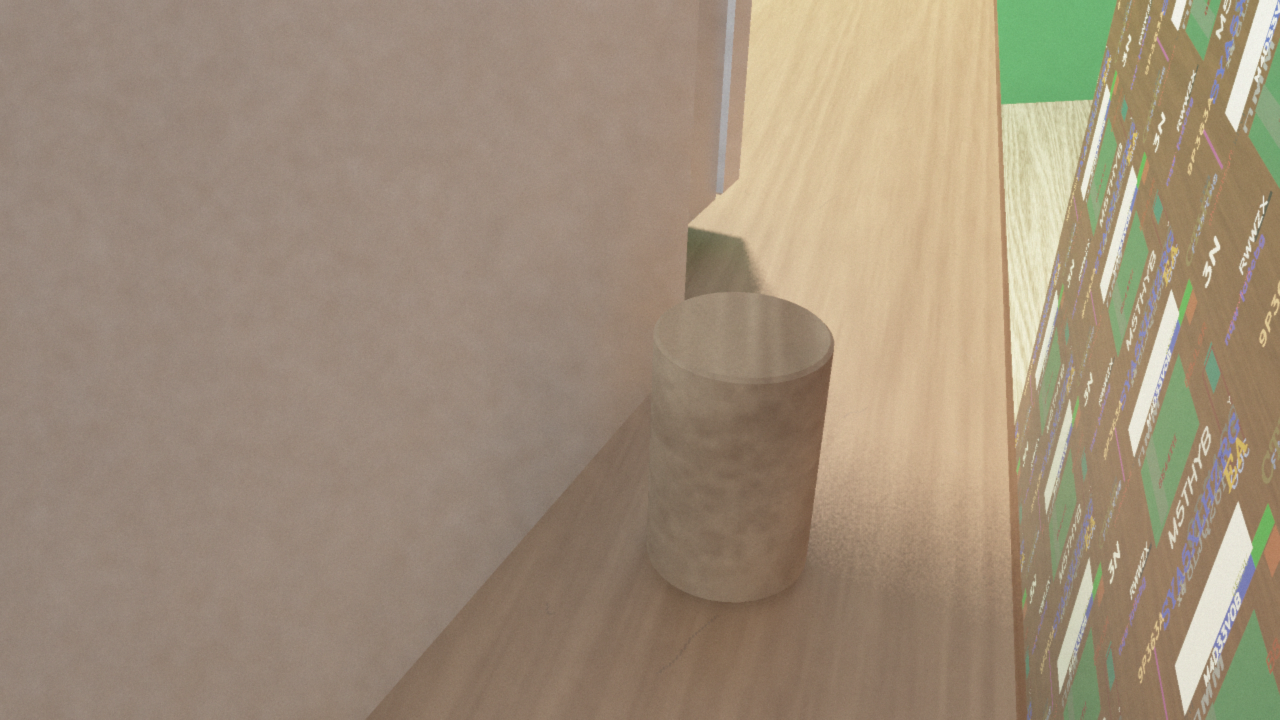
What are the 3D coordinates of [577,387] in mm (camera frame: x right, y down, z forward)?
(-11, 5, 201)

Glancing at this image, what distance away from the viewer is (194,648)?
12.3cm

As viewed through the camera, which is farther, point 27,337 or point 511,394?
point 511,394

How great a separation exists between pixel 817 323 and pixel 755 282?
10.8 centimetres

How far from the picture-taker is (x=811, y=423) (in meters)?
0.17

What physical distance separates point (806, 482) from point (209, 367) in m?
0.10

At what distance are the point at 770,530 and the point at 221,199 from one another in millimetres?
100

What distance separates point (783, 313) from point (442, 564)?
66 millimetres

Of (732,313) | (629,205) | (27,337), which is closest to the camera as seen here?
(27,337)

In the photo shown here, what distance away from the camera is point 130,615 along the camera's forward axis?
113 millimetres

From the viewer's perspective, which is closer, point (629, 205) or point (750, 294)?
point (750, 294)

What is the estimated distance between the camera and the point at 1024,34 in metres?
3.27

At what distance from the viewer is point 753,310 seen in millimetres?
178

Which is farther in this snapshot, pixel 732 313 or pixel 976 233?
pixel 976 233

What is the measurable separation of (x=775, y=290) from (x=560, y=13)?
12.9 centimetres

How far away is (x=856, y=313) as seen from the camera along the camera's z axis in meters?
0.27

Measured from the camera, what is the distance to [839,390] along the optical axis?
0.785ft

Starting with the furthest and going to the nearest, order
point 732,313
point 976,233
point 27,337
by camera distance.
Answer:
point 976,233 → point 732,313 → point 27,337

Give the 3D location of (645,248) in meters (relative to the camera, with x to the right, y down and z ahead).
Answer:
(0.001, -0.022, 0.215)

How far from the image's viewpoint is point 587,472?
212 mm

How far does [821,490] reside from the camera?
0.21m

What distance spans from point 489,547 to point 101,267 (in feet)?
0.32

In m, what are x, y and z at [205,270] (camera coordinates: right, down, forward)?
(-0.043, -0.009, 0.111)
